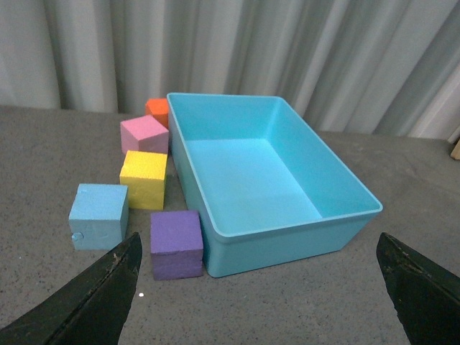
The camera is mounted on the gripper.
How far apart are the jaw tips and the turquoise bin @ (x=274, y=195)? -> 41 centimetres
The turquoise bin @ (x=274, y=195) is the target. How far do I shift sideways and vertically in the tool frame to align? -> right 7 centimetres; down 21 centimetres
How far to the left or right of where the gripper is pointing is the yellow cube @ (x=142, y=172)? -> left 13 centimetres
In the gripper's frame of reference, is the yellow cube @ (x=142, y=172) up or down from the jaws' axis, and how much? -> down 12 centimetres
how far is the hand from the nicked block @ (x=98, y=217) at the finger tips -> 28 centimetres
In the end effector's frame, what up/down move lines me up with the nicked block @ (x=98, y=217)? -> down 13 centimetres
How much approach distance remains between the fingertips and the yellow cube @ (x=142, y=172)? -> 26 centimetres
